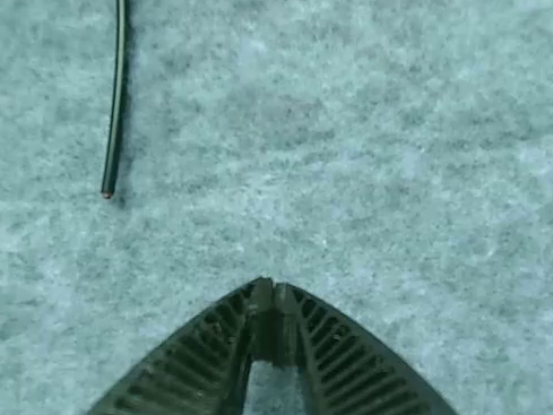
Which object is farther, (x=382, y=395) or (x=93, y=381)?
(x=93, y=381)

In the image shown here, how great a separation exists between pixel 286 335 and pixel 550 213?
7.1cm

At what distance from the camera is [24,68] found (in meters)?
0.145

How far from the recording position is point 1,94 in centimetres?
14.5

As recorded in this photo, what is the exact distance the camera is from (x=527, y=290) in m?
0.120

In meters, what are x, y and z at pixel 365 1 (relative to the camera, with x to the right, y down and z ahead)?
(0.024, -0.055, 0.134)

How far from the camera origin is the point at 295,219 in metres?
0.130

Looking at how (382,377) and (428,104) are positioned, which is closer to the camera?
(382,377)

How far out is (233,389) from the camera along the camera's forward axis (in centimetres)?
9.3

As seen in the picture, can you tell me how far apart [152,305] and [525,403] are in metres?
0.094

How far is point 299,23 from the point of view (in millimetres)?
136

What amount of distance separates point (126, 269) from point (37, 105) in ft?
0.169

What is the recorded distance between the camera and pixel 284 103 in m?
0.134

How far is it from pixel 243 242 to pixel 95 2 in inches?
3.10

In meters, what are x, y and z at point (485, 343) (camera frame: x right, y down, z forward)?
(0.050, 0.033, 0.120)

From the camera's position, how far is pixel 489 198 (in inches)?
4.87

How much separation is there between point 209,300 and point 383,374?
0.054 meters

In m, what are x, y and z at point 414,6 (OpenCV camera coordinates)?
(0.036, -0.053, 0.132)

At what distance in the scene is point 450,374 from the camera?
120 millimetres

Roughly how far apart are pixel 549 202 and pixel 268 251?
7.1 cm

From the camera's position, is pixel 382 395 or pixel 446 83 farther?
pixel 446 83
